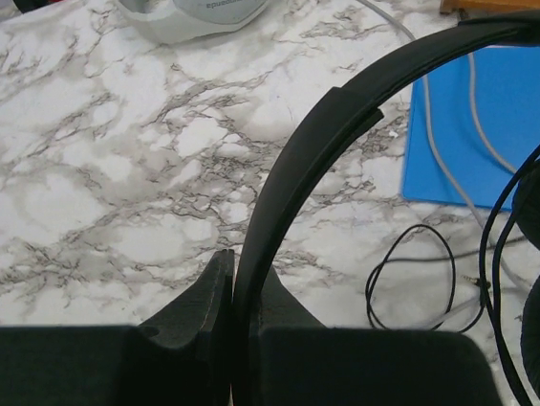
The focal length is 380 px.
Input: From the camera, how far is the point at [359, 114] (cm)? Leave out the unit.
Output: 7.7
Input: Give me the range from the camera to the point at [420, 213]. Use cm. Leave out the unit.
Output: 34.9
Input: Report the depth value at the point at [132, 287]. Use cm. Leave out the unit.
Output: 38.2
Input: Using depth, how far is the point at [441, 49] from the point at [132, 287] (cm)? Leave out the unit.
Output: 37.0
